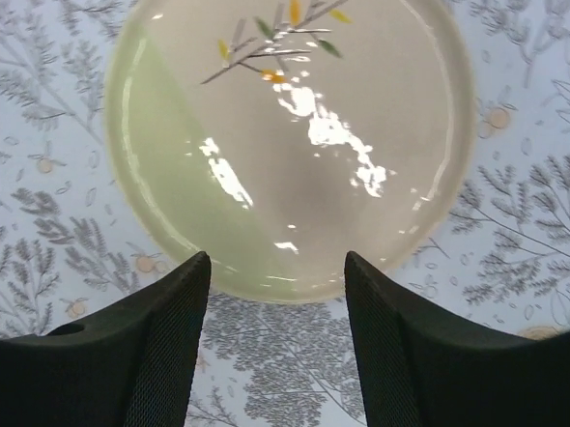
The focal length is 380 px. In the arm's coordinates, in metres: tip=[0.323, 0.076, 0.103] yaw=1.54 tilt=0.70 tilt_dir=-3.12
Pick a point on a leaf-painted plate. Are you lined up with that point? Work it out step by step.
Leaf-painted plate: pixel (291, 114)
Where the gripper would land if lowered vertically: (284, 216)
Error right in the picture ≈ 0.004 m
Error up in the picture ≈ 0.061 m
Picture right, in the arm's axes = (cos(yaw), sin(yaw)) = (cos(1.54), sin(1.54)) = (0.031, 1.000)
Picture up, in the arm's axes = (-sin(yaw), cos(yaw)) = (-1.000, 0.031)
Move = error right × picture right + error up × picture up = 0.004 × (0.031, 1.000) + 0.061 × (-1.000, 0.031) = (-0.061, 0.006) m
Target = tip + move = (0.323, 0.076) + (-0.061, 0.006) = (0.262, 0.082) m
Distance to move = √((-0.061)² + 0.006²) = 0.061 m
Lined up (within 0.02 m)? 0.061 ≥ 0.02, so no
